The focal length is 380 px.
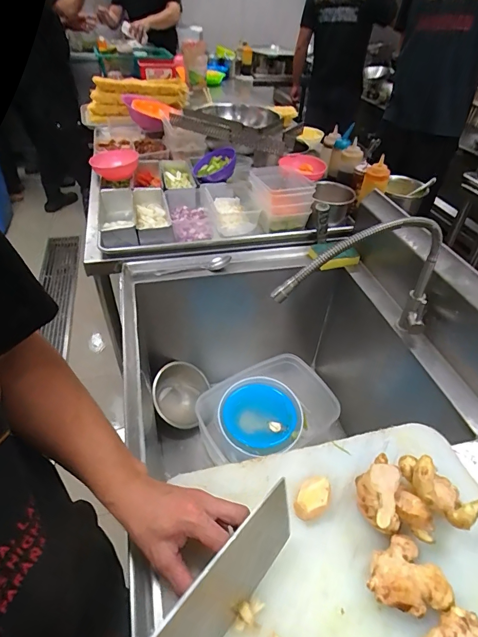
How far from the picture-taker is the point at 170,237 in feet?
2.988

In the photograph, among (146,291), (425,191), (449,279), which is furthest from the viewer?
(425,191)

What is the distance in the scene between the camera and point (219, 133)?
1.163 meters

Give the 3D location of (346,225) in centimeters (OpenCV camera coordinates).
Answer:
(28.5, -24.7, 99.7)

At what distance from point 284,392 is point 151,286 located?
41.9cm

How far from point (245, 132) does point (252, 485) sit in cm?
104.6

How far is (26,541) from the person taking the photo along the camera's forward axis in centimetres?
26.2

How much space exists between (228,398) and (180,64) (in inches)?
83.18

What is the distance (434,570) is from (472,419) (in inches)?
11.95

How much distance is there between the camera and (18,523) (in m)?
0.254

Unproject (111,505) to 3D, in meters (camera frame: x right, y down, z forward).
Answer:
(-0.133, 0.195, 0.392)

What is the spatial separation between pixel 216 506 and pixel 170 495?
0.160 feet

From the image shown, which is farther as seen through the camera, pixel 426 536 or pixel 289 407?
pixel 289 407

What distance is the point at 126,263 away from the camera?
0.878 metres

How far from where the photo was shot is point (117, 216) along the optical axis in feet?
3.330

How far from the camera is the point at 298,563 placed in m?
0.405

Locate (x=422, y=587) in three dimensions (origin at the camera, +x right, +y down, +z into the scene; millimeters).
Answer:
(179, 263, 367)

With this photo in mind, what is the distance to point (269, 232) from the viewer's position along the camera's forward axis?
0.959m

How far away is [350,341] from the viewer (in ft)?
3.400

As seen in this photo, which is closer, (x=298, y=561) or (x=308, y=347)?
(x=298, y=561)

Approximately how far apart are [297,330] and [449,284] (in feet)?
1.682

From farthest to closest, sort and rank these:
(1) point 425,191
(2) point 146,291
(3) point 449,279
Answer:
1. (1) point 425,191
2. (2) point 146,291
3. (3) point 449,279

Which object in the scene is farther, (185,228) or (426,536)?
(185,228)
